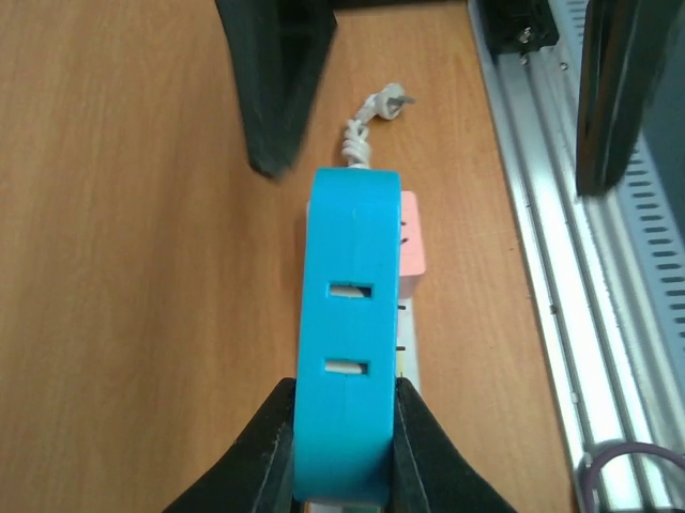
The spot at (618, 343) has a depth from the camera of 322 mm.
For the spot at (43, 115) versus the spot at (69, 400), closer to the camera is the spot at (69, 400).
The range from the camera to the spot at (273, 244) is 367 mm.
